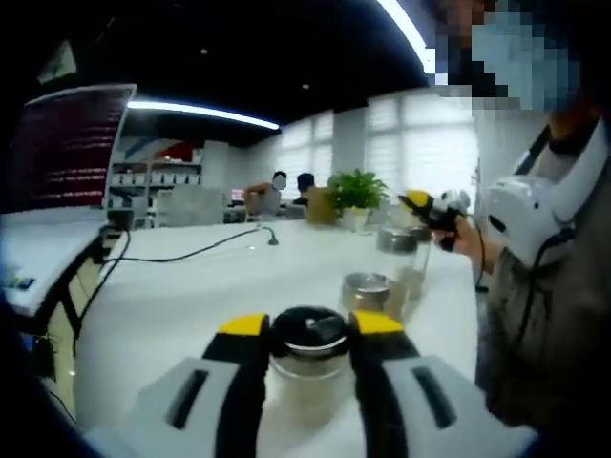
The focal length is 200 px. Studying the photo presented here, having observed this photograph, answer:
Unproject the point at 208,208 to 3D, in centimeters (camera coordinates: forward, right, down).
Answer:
(146.3, -82.0, -14.6)

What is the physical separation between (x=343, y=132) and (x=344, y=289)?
137.64 inches

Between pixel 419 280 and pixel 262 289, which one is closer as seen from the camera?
pixel 419 280

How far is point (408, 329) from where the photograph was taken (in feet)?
0.69

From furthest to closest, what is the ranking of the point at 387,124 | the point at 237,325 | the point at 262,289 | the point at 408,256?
the point at 387,124 → the point at 262,289 → the point at 408,256 → the point at 237,325

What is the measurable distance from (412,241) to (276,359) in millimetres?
197

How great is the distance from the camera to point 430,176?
2.21 m

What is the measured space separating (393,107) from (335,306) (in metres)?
3.14

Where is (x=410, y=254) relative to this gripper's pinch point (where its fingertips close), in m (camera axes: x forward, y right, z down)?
(0.090, 0.123, -0.017)

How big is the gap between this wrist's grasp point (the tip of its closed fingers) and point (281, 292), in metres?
0.21

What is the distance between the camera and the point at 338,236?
906 mm

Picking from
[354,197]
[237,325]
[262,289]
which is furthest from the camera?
[354,197]

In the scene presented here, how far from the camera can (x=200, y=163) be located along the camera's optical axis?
444.2 centimetres

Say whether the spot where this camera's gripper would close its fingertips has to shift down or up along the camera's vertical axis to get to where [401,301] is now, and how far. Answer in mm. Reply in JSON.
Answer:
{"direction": "down", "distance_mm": 45}

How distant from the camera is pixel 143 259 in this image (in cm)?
37.9

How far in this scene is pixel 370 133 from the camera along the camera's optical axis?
2.78 metres

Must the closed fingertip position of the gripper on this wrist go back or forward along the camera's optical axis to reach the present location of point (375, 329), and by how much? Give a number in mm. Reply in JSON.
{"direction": "back", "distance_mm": 36}

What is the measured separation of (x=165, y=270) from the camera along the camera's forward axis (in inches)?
13.50

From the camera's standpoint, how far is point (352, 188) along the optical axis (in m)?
1.12

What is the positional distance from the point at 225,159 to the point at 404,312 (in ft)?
18.51

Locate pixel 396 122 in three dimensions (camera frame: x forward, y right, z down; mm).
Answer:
(2443, 1281, -1532)

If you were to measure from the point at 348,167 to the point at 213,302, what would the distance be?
3204mm

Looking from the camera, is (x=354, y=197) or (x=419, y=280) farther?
(x=354, y=197)

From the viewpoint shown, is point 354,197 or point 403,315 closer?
point 403,315

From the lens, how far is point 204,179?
4.54m

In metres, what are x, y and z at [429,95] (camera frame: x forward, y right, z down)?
(1.981, 1.692, -1.851)

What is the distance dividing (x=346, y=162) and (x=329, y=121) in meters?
0.94
